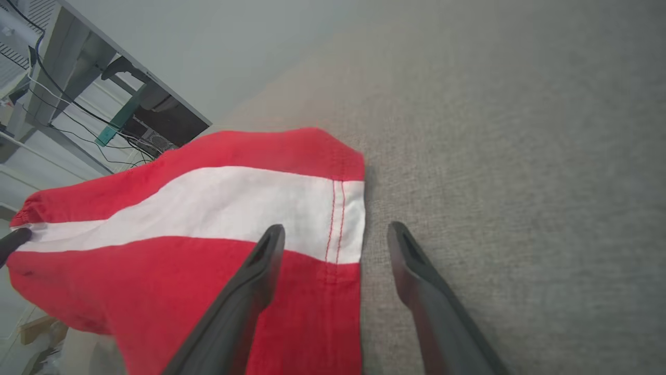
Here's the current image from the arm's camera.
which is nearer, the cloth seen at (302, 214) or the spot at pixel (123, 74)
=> The cloth seen at (302, 214)
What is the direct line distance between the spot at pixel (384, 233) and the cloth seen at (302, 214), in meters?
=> Approximately 0.043 m
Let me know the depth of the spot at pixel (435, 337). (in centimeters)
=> Approximately 6.1 cm
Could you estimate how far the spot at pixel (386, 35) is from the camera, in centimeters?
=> Approximately 26.2 cm
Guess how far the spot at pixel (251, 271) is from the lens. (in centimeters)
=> Approximately 8.0 cm
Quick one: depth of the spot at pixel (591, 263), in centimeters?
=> Approximately 8.0 cm
